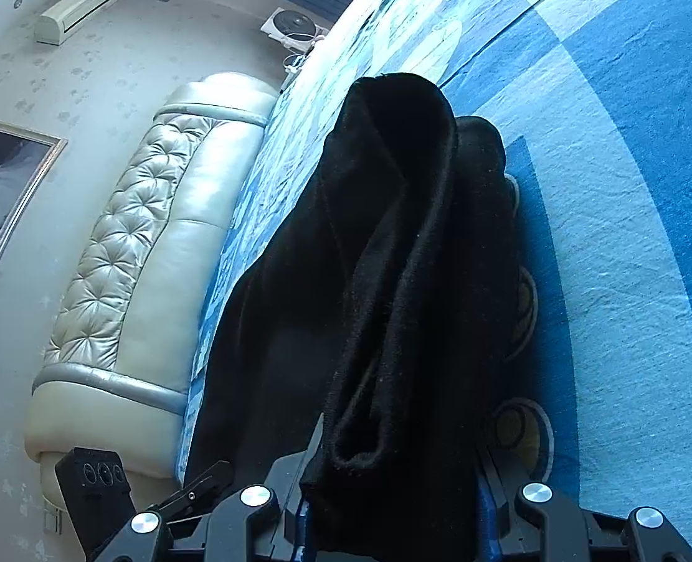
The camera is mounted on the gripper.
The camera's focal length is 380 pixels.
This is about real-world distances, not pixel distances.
1. Estimate the distance that separates pixel x=646, y=275 and pixel x=523, y=248. A rough figure will do.
5cm.
2. Depth of pixel x=446, y=355 from the viewer? A rough figure will do.
10cm.
3. Depth estimate for pixel x=646, y=275, please. A rough figure will do.
8cm.
4. For the log: distance between pixel x=626, y=455 and pixel x=215, y=45? A rough figure will do.
294cm.
